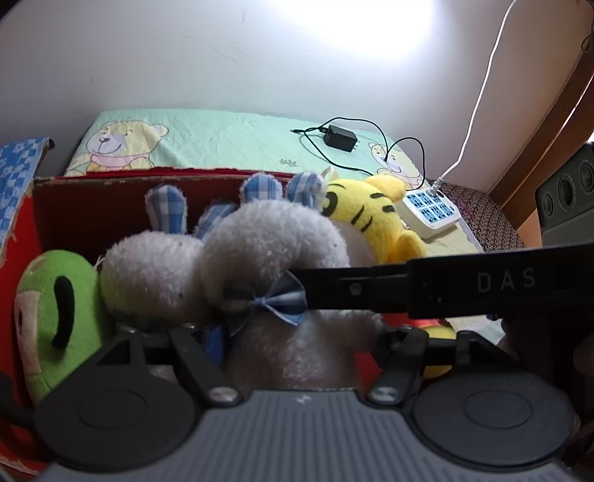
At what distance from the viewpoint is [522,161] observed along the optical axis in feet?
3.570

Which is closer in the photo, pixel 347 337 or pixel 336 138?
pixel 347 337

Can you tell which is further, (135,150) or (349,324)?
(135,150)

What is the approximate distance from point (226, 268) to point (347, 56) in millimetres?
614

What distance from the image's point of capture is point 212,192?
7.61 inches

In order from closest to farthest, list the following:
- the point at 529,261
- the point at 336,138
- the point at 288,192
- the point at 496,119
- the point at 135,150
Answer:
the point at 529,261
the point at 288,192
the point at 135,150
the point at 336,138
the point at 496,119

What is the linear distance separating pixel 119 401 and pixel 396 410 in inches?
2.67

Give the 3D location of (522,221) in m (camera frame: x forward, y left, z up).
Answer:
(1.205, -1.221, 0.140)

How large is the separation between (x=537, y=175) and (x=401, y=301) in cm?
163.5

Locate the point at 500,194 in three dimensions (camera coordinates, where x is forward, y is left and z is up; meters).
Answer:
(1.262, -1.099, 0.295)

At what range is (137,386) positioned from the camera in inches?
2.22

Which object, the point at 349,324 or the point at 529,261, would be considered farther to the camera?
the point at 349,324

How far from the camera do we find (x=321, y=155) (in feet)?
1.751

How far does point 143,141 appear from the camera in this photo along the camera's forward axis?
380 mm

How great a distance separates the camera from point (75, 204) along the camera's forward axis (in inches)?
5.78

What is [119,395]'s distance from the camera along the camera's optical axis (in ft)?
0.166

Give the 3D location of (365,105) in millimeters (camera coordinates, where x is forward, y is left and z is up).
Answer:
(646, -157, 372)

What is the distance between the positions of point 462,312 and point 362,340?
0.053 metres

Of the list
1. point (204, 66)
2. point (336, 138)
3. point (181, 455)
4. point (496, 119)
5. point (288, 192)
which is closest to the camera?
point (181, 455)

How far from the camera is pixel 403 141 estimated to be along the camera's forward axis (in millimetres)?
792

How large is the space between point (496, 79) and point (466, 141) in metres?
0.288

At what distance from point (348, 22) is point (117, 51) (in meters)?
0.481

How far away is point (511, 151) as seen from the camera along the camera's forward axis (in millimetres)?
1041
